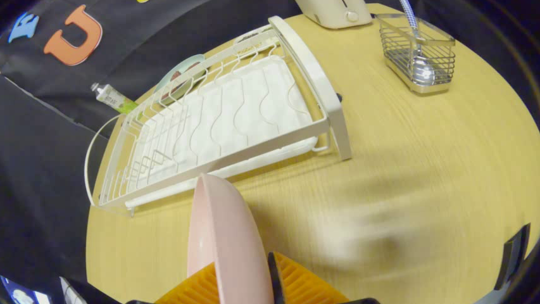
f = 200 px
depth from camera for the spot at (356,288)
Answer:
13.0 centimeters
depth from camera for the spot at (270,53)
Answer:
38.6 centimeters
depth from camera for the spot at (337,63)
Answer:
30.3 centimeters
depth from camera for the spot at (126,224)
Answer:
32.3 centimeters
depth from camera for the spot at (323,35)
Answer:
37.9 centimeters
